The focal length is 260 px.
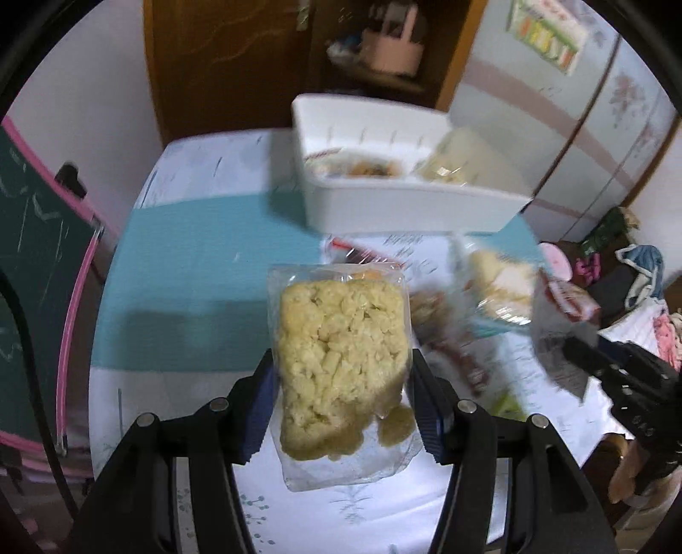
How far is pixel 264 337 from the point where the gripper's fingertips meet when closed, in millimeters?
115

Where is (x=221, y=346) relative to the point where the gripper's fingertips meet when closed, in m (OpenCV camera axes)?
(-0.104, 0.017, 0.083)

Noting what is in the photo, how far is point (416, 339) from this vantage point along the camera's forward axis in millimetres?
232

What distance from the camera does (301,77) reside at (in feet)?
3.31

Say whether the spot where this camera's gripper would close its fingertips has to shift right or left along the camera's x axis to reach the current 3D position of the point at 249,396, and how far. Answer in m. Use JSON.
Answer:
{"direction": "left", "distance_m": 0.029}

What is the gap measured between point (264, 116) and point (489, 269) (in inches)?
55.81

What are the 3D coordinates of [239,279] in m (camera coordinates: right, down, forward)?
(-0.099, -0.009, 0.250)

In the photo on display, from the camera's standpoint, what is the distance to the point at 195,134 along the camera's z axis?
1.16 metres

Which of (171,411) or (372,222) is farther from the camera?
(372,222)

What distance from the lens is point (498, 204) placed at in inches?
11.37

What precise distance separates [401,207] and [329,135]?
23.6cm

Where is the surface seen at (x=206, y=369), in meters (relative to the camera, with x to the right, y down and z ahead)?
(-0.115, 0.071, 0.200)

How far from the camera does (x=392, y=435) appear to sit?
0.09 meters

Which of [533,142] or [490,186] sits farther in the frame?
[533,142]

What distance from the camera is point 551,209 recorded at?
117.6 cm

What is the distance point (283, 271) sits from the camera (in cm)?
11.3

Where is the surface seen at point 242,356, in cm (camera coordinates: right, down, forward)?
(-8.4, 5.9, 21.2)

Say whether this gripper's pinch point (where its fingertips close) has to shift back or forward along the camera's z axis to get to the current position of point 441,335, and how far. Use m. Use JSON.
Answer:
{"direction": "forward", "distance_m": 0.100}

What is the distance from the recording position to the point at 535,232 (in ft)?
4.50

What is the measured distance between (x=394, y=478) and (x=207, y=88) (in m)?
1.60

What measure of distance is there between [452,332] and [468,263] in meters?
0.11

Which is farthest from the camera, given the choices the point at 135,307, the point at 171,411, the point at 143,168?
the point at 143,168

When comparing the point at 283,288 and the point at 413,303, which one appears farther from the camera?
the point at 413,303

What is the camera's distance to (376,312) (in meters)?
0.10

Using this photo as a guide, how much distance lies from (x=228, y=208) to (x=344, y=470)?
0.31m

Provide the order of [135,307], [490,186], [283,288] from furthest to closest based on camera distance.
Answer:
[490,186], [135,307], [283,288]
